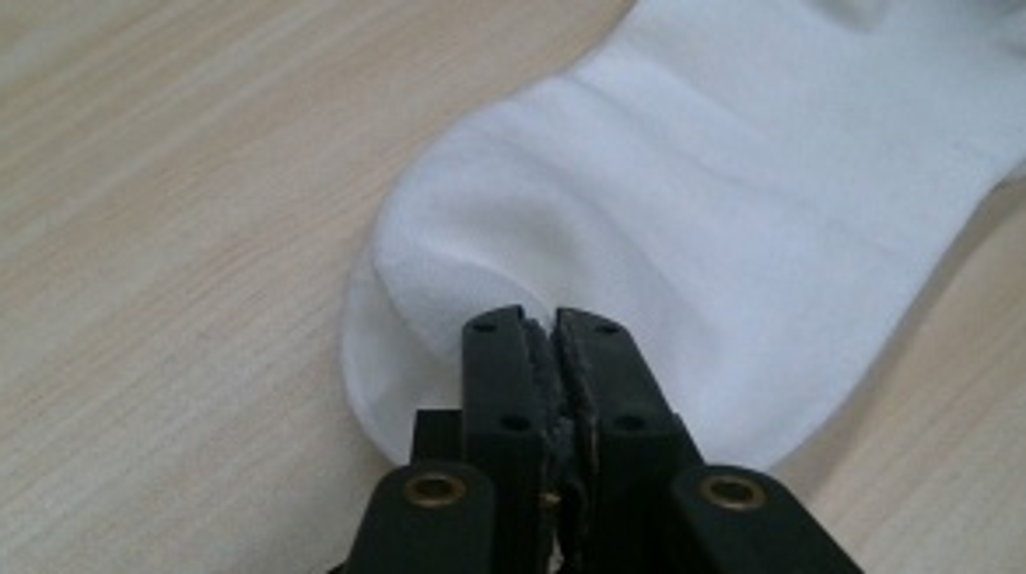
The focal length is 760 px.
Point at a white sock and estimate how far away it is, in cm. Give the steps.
Location: (719, 190)
Edges: (595, 54), (885, 344)
Span in the image = √((885 − 595)² + (344 − 54)²) = 410 px
True span ≈ 8.3 cm
Depth = focal length × true span ÷ span in the image = 760 × 8.3 ÷ 410 = 15.4 cm
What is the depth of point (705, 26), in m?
0.168
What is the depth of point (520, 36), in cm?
17.3
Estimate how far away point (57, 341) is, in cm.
13.2
